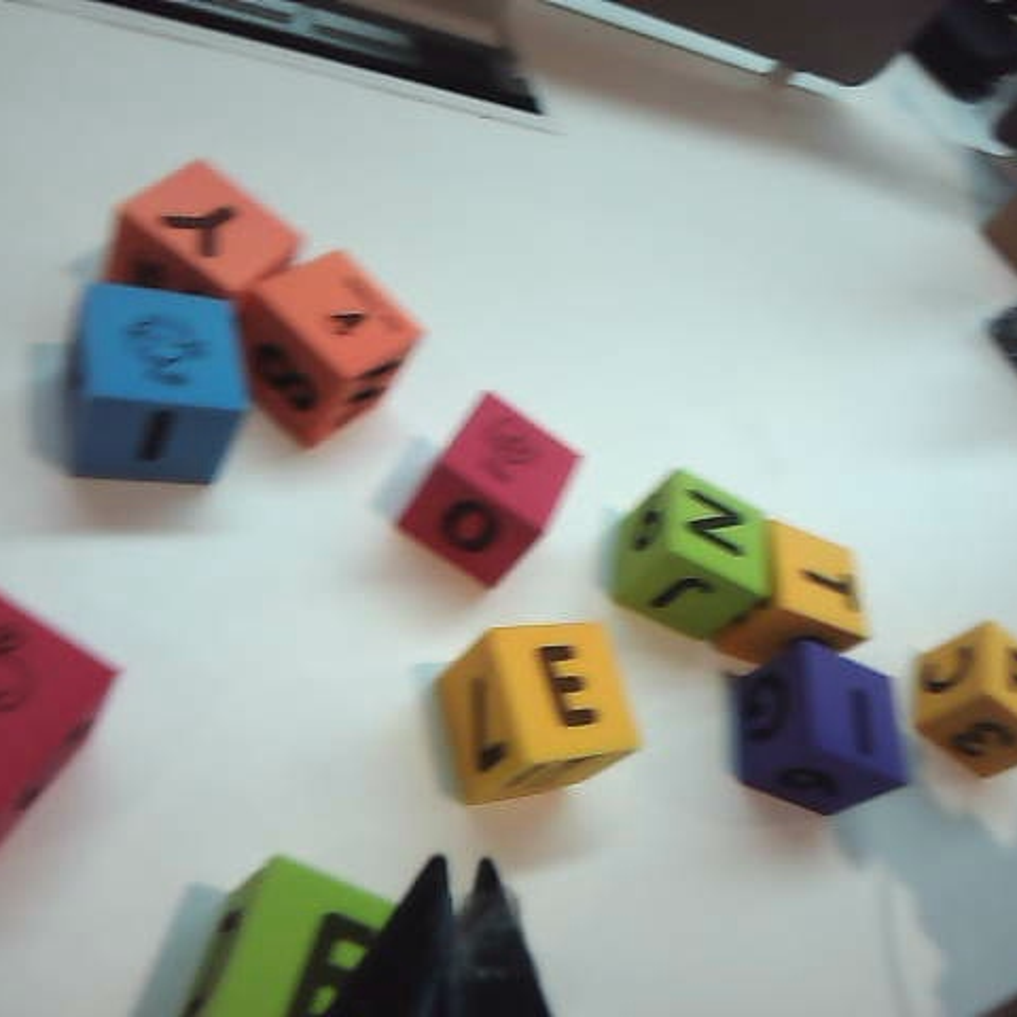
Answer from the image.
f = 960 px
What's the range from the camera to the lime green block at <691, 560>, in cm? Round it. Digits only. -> 41
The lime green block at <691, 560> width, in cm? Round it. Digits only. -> 8
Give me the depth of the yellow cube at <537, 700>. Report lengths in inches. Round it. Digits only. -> 13
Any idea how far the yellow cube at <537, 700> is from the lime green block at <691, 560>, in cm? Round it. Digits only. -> 11
